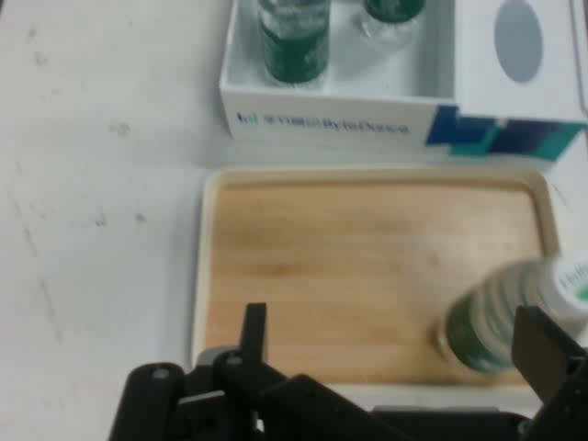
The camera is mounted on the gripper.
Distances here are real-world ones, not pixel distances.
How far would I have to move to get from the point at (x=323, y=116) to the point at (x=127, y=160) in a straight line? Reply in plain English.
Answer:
The real-world distance between the point at (x=323, y=116) and the point at (x=127, y=160) is approximately 19.3 cm.
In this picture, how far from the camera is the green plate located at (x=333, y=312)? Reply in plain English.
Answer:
This photo doesn't show any green plate.
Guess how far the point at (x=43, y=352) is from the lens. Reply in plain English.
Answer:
Along the camera's viewing axis, the point at (x=43, y=352) is 46.8 cm out.
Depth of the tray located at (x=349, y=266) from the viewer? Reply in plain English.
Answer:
The tray located at (x=349, y=266) has a depth from the camera of 48.3 cm.
